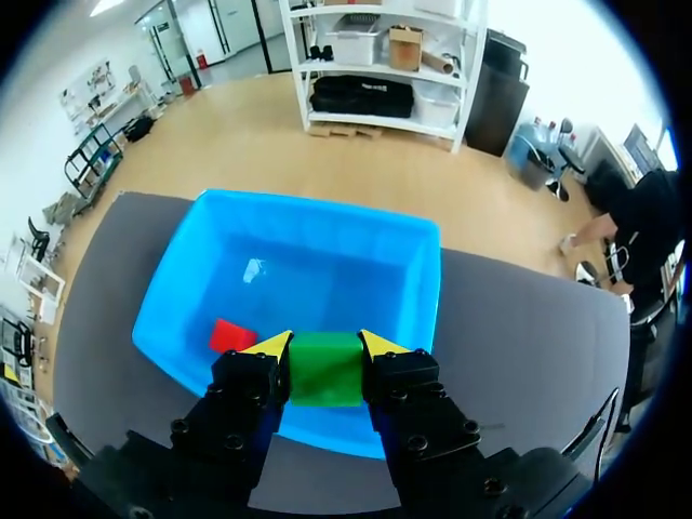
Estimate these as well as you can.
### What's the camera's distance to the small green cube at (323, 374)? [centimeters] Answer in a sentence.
The small green cube at (323, 374) appears at a camera distance of 9.3 centimeters.

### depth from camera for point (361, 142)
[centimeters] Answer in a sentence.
Relative to the camera, point (361, 142) sits at a depth of 144.2 centimeters.

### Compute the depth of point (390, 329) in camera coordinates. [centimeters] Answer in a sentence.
Point (390, 329) lies at roughly 19.6 centimeters from the camera.

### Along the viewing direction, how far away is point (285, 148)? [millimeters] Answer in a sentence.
Point (285, 148) lies at roughly 1482 millimeters from the camera.

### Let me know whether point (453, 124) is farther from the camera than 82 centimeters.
yep

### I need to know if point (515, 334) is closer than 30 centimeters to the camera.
yep

